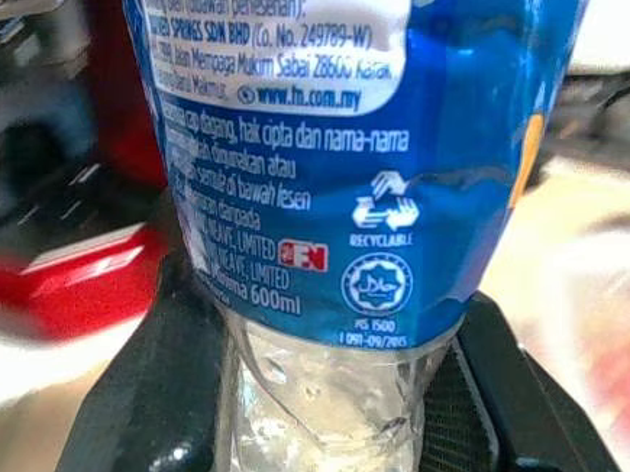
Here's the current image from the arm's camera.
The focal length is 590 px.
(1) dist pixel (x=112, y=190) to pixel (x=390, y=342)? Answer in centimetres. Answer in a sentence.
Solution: They're about 30.1 centimetres apart.
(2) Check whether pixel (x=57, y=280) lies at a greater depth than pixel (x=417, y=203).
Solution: yep
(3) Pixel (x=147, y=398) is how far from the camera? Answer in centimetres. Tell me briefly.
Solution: Roughly 6.0 centimetres from the viewpoint.
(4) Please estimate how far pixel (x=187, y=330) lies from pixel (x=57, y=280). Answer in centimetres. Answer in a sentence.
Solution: My estimate is 23.8 centimetres.
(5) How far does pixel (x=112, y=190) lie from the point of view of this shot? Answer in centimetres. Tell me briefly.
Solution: Roughly 33.6 centimetres.
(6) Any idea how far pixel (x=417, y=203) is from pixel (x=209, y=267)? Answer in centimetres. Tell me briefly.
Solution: About 2.6 centimetres apart.
